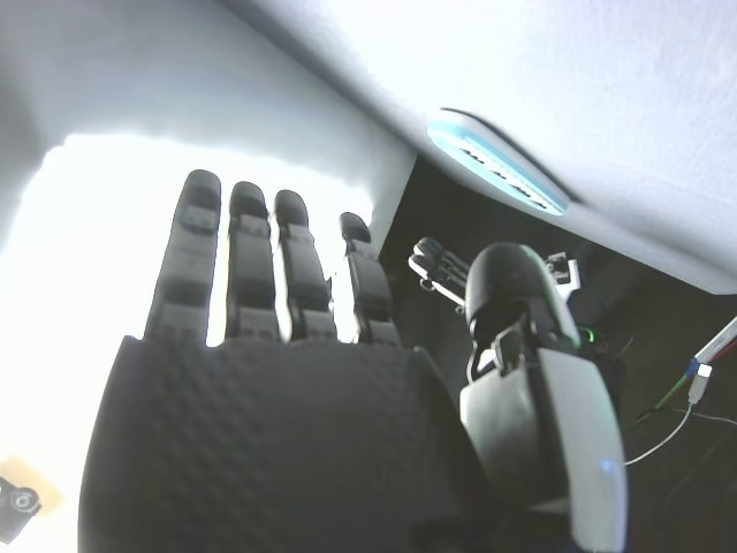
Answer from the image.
Need to know how much deeper the surface at [232, 101] is than the surface at [30, 105]. No need to be exact.
Something like 6 inches.
Which is at a greater distance from the camera, the surface at [27, 514] or the surface at [9, 95]?
The more distant is the surface at [27, 514].
I need to know which is nearer the camera, the surface at [103, 181] or the surface at [312, 59].
Looks like the surface at [103, 181].
Depth to the surface at [58, 187], please. No need to be exact.
13 inches or so.
distance from the surface at [9, 95] to the surface at [103, 181]? No need to be exact.
approx 3 inches
